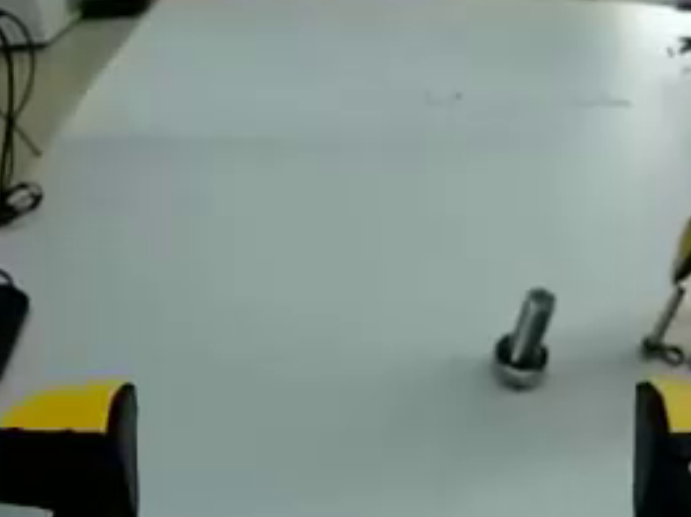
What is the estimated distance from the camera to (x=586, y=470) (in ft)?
0.97

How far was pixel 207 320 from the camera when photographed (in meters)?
0.39

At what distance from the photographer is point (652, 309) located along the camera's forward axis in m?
0.39

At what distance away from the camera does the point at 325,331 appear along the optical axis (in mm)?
387

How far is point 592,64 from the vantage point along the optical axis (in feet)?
2.63

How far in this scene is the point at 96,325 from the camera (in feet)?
1.24

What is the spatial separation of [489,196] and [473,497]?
0.990 feet

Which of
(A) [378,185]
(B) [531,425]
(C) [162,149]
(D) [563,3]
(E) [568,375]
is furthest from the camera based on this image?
(D) [563,3]

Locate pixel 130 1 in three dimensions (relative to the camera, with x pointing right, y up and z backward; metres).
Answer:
(-1.528, 1.709, -3.375)

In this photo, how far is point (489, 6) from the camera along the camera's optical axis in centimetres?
104.2

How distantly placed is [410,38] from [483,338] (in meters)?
0.64

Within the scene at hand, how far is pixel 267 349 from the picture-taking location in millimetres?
372

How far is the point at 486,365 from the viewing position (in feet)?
1.19

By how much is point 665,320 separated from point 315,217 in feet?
0.97

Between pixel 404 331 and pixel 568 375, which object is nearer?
pixel 568 375

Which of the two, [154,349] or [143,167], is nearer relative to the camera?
[154,349]

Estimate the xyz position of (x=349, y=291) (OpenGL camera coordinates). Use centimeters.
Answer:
(0.3, -2.5, -41.6)

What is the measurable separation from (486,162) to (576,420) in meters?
0.31

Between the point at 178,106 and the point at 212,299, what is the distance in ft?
1.11

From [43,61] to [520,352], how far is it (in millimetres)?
3254

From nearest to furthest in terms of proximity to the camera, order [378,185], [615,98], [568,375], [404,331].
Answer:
[568,375] → [404,331] → [378,185] → [615,98]

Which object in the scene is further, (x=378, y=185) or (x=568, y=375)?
(x=378, y=185)

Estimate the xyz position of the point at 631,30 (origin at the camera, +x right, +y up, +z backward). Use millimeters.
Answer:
(601, 454, -985)
